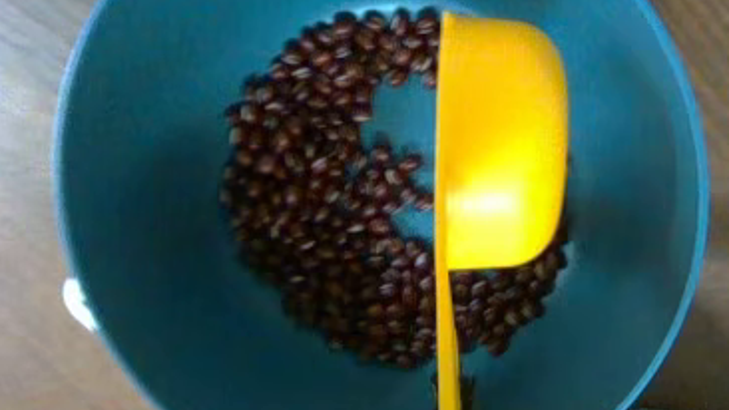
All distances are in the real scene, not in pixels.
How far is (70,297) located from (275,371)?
12.9cm

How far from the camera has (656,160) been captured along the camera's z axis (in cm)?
16.9

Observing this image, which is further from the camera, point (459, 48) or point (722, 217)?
point (722, 217)

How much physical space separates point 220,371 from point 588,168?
13.6cm

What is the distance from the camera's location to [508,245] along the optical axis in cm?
14.2

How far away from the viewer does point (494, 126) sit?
13.7cm

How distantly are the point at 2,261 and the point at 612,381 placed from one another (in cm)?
27.3

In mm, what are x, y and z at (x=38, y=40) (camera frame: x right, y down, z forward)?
(-132, -67, 296)

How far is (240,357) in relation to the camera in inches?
8.73

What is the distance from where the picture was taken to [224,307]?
0.23 metres

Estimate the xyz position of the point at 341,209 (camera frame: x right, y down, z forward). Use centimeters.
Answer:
(-0.7, 0.2, 22.9)

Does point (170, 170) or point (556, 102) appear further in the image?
point (170, 170)

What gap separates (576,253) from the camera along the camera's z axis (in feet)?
0.69

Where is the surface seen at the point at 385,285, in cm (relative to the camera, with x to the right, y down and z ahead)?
(0.8, 2.8, 22.6)

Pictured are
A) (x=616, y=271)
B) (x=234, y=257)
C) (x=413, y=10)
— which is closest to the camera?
(x=616, y=271)

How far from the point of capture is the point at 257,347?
0.23 metres

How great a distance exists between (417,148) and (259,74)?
0.06 meters

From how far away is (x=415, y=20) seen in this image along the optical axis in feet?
0.71

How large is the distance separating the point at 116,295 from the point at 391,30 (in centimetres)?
11.8

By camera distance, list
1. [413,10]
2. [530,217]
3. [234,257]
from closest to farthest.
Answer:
[530,217] → [413,10] → [234,257]

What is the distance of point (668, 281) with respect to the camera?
0.16m

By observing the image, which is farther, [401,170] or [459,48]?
[401,170]
